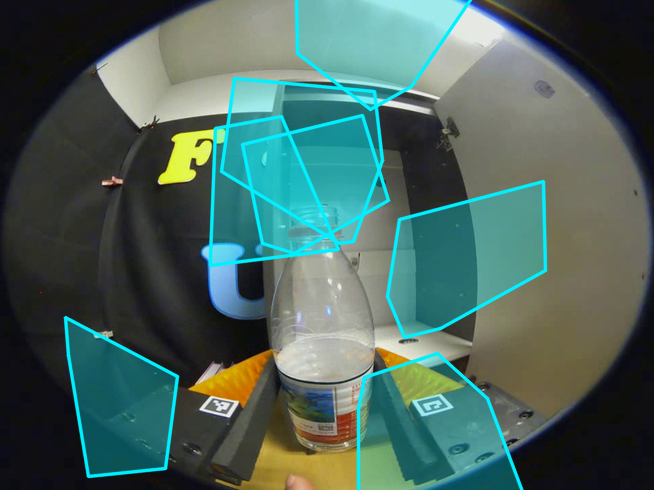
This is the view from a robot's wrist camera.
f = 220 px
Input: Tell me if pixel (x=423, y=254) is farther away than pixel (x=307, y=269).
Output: yes
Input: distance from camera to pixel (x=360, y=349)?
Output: 9.7 centimetres
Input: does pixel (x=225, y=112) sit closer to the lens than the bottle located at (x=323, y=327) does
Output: no
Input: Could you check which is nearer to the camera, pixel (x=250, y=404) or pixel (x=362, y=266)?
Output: pixel (x=250, y=404)
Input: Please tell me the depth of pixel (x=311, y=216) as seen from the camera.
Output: 11.3 centimetres
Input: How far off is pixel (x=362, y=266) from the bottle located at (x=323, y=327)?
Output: 50.5 centimetres
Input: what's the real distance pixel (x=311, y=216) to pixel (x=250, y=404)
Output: 11.0 centimetres
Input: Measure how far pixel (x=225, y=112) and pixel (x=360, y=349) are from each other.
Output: 121.9 centimetres
